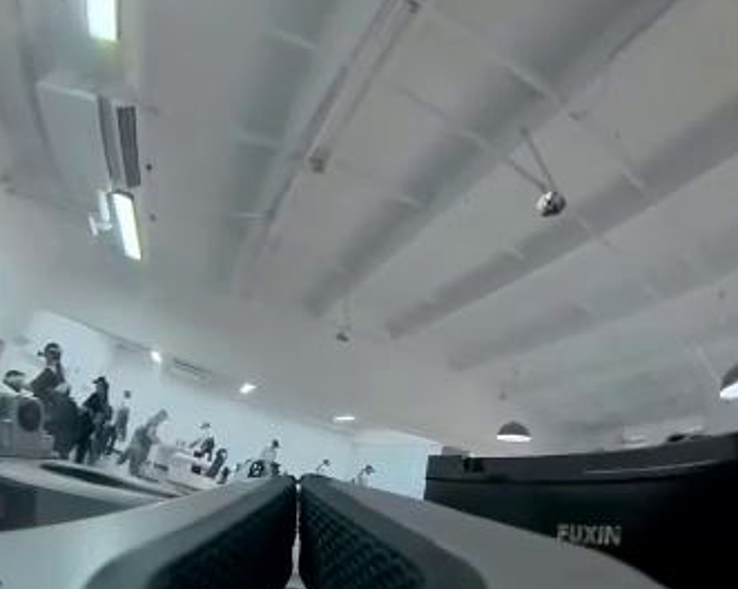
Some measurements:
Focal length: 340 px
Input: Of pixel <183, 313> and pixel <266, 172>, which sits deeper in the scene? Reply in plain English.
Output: Of the two, pixel <183, 313> and pixel <266, 172>, the farther is pixel <183, 313>.
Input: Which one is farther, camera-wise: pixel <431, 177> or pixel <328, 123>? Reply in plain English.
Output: Of pixel <431, 177> and pixel <328, 123>, the one farther from the camera is pixel <431, 177>.
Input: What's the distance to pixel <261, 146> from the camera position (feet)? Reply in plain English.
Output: In camera coordinates, pixel <261, 146> has a depth of 8.5 ft.
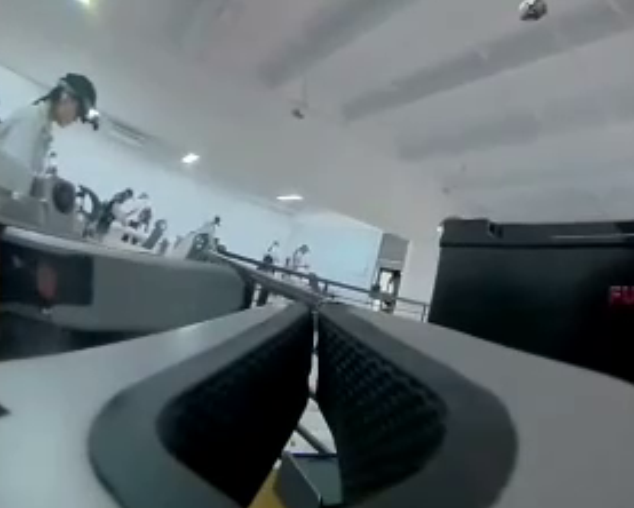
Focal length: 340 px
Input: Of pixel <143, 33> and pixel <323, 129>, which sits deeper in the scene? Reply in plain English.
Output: Of the two, pixel <143, 33> and pixel <323, 129>, the farther is pixel <323, 129>.
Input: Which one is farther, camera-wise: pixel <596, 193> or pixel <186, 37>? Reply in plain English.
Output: Of pixel <596, 193> and pixel <186, 37>, the one farther from the camera is pixel <596, 193>.
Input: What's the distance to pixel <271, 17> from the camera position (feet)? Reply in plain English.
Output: In camera coordinates, pixel <271, 17> has a depth of 9.9 ft.
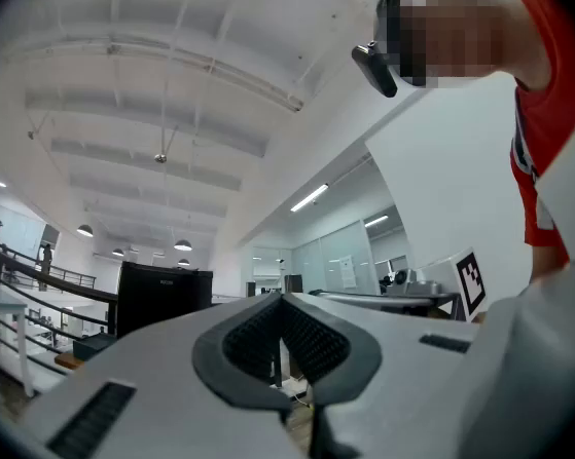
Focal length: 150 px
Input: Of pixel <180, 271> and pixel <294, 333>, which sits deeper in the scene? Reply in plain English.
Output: Of the two, pixel <180, 271> and pixel <294, 333>, the farther is pixel <180, 271>.
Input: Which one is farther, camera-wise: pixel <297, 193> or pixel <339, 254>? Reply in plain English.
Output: Of pixel <297, 193> and pixel <339, 254>, the one farther from the camera is pixel <339, 254>.
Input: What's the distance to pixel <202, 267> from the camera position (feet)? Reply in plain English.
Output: In camera coordinates, pixel <202, 267> has a depth of 18.3 ft.
